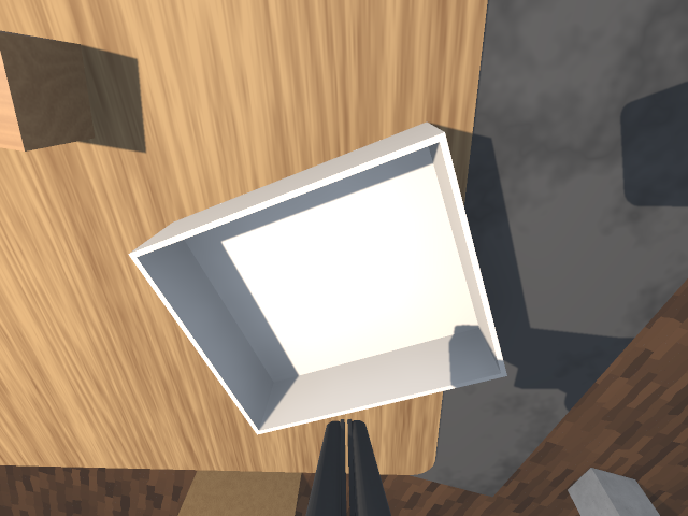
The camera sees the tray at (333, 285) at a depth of 182 millimetres.
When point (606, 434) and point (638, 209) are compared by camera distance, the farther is point (606, 434).
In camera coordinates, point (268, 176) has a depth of 162 millimetres.
